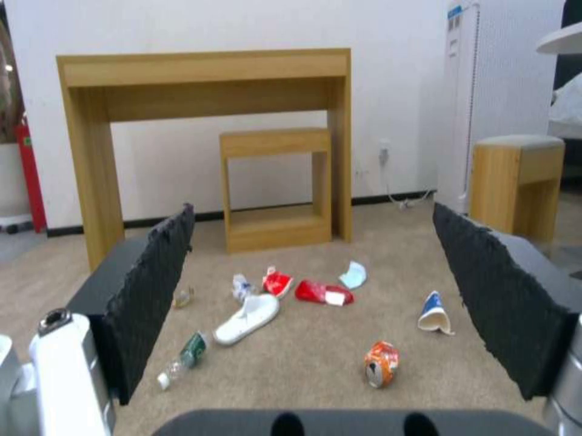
1. How far into the scene is the surface at column 427, row 189, counting from the camera in m? Just the number.
2.33
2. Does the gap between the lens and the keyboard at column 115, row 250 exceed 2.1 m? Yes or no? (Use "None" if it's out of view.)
None
3. Find a paper cup. Give the pixel, then the depth in m. (Use "None" if it's out of view.)
column 434, row 313, 0.92 m
4. Let me check the distance from the surface at column 243, row 162 to the surface at column 59, row 259. [m] Just the number.
1.17
